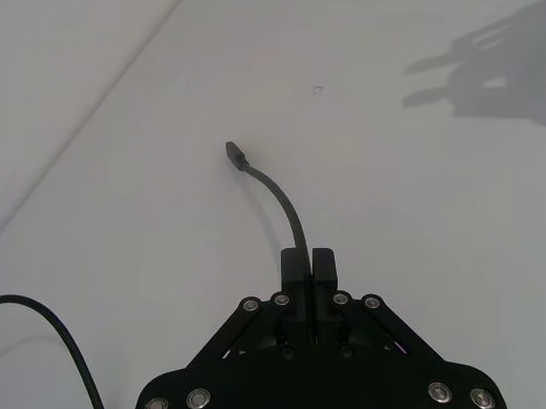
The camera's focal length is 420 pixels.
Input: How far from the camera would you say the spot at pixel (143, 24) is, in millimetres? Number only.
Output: 511
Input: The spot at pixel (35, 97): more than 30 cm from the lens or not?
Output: yep
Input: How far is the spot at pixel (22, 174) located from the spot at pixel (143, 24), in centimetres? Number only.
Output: 22.4
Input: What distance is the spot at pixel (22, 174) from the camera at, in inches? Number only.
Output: 17.7
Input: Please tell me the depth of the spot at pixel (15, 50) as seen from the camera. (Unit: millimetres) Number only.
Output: 423
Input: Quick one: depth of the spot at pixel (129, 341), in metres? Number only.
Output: 0.258
